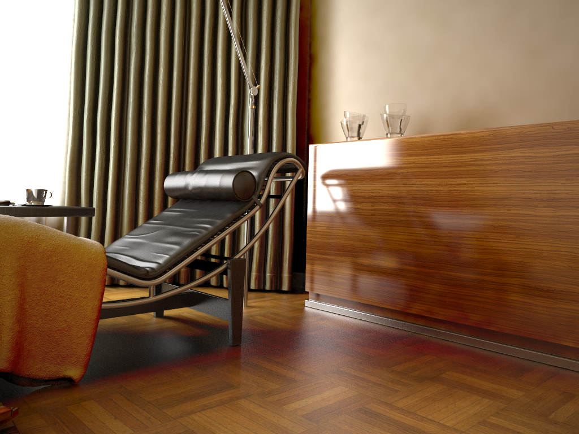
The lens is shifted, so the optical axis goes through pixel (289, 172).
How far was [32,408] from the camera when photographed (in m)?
1.33

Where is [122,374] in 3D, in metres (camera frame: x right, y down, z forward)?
(-0.54, 0.65, 1.61)

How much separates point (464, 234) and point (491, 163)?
1.04 feet

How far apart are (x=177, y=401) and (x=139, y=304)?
417 millimetres

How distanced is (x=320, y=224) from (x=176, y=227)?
870 millimetres

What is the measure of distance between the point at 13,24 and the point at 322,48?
1981 millimetres

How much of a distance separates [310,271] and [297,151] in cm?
99

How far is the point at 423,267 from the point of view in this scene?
2226mm

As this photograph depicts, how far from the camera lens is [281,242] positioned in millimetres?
3212

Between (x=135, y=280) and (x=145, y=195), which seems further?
(x=145, y=195)

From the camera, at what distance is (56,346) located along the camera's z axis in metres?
1.49

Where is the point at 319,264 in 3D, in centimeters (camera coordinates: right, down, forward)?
(16, 50, 269)

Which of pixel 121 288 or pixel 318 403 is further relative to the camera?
pixel 121 288

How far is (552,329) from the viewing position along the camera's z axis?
1827mm

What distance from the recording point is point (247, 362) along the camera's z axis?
1767 millimetres

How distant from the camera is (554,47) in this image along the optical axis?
2.30 m

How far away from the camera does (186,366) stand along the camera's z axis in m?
1.71

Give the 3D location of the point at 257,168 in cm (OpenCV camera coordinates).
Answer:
(-14, -1, 217)

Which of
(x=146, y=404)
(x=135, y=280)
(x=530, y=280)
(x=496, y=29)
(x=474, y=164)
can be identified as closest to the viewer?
(x=146, y=404)

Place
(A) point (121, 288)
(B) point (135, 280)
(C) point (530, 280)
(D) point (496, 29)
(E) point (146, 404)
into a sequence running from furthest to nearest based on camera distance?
(A) point (121, 288), (D) point (496, 29), (C) point (530, 280), (B) point (135, 280), (E) point (146, 404)

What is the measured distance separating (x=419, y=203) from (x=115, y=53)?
86.8 inches

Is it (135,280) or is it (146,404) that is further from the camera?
(135,280)

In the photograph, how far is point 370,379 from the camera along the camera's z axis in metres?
1.63
